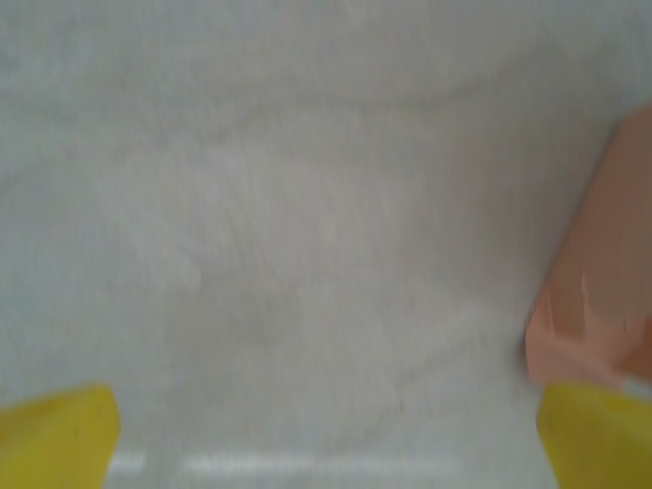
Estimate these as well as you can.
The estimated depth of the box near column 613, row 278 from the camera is 25.3 cm.
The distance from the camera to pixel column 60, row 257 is 24.0 cm.
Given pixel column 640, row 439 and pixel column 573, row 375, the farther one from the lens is pixel column 573, row 375.
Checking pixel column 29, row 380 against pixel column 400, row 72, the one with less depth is pixel column 29, row 380.
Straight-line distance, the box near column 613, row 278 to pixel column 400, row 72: 19.3 cm.
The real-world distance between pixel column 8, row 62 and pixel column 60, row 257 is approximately 11.6 cm.
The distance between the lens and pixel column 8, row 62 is 23.9 cm.
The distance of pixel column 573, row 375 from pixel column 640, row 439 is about 29.5 cm.
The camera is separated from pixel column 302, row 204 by 27.6 cm.
